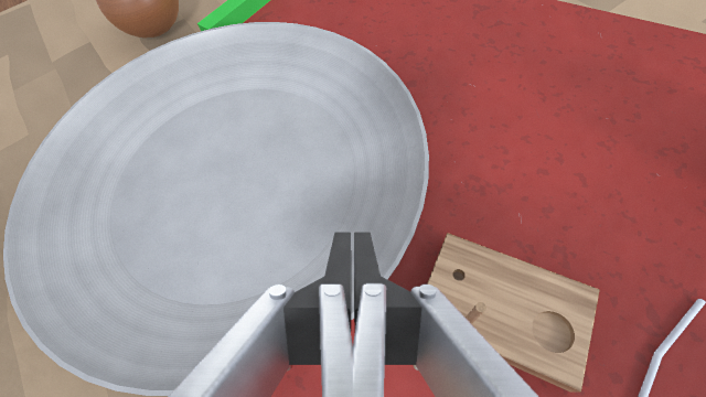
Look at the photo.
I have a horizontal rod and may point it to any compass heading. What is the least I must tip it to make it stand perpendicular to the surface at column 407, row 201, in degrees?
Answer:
54°
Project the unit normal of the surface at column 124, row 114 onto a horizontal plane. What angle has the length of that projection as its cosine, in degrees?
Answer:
63°
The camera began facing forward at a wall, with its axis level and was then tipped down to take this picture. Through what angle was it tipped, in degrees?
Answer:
61°
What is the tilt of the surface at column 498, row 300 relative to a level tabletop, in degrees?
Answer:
0°
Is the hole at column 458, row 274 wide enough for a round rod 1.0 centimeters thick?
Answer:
nope
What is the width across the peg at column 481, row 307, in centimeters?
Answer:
0.4 centimeters
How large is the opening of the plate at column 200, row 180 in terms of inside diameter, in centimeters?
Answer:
26.7 centimeters
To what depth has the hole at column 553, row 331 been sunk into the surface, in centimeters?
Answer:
0.4 centimeters
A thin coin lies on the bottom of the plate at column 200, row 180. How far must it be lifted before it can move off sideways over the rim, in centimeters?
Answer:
2.7 centimeters
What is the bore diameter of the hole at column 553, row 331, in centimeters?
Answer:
2.0 centimeters
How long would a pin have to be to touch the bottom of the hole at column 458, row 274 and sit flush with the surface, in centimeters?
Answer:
0.5 centimeters
